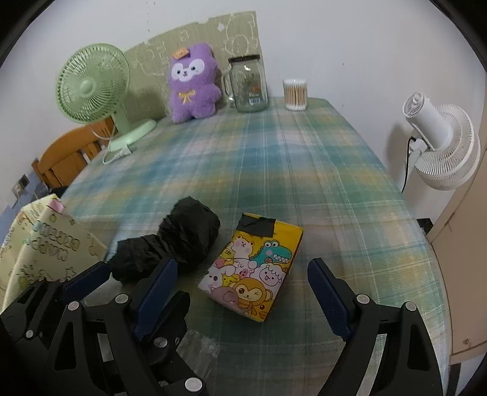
the pack width (real) ... 48 mm
